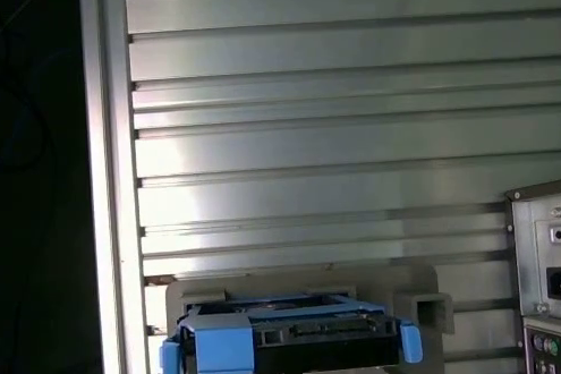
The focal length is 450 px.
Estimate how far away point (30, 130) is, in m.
1.203
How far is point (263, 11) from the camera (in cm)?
36.9
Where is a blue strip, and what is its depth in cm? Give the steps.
Position in the image: (409, 331)
Edges: (408, 322), (414, 363)
Size in the image = √((414 − 408)² + (363 − 322)²) = 41 px
Actual size ≈ 1.8 cm
Distance from the camera = focal length × actual size / size in the image = 450 × 1.8 / 41 = 19.8 cm
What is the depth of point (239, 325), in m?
0.209
